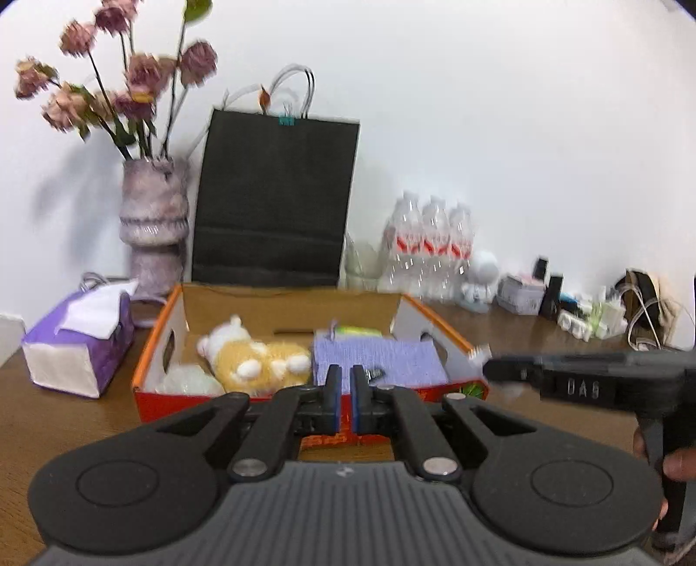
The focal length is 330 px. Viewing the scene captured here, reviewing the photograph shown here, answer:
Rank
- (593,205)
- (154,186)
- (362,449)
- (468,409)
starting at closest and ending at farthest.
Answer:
(468,409)
(362,449)
(154,186)
(593,205)

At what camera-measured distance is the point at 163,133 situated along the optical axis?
1.683 feet

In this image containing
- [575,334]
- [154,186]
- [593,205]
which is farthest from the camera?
[593,205]

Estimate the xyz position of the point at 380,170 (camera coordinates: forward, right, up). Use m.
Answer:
(0.630, 0.070, 0.247)

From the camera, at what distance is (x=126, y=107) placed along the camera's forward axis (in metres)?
0.320

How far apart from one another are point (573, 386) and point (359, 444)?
198 millimetres

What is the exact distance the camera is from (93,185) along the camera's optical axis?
0.511m

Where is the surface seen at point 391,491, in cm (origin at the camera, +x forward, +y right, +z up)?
(5.2, 0.8, -3.7)

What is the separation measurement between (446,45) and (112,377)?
846 mm

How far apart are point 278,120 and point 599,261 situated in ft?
3.401

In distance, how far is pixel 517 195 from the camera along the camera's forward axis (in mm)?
703

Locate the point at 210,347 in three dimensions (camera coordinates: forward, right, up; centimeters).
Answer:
(32.3, -14.5, -5.9)

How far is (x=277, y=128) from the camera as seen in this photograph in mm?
480

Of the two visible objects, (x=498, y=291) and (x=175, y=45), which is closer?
(x=175, y=45)

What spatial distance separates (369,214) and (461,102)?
1.111 feet

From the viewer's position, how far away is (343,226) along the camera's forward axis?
0.531m

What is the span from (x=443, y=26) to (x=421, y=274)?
1.911 ft

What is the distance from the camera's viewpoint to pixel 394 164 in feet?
2.062

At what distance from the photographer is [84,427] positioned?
214mm

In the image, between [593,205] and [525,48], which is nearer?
[525,48]

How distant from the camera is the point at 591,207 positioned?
2.491 ft

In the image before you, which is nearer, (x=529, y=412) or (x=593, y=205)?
(x=529, y=412)

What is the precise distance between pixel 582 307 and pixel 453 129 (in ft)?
1.982
